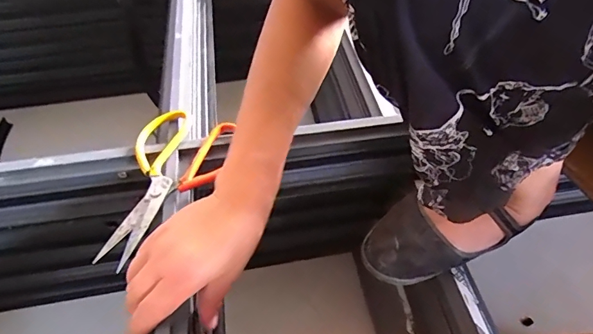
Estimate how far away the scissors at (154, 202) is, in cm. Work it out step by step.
Edges: (181, 109), (116, 274)
True size across the view ≈ 18.8 cm
Size in pixels = √((181 - 116)² + (274 - 109)²) = 177 px
Focal length ≈ 420 px
Depth = focal length × true size / size in pixels = 420 × 18.8 / 177 = 44.6 cm
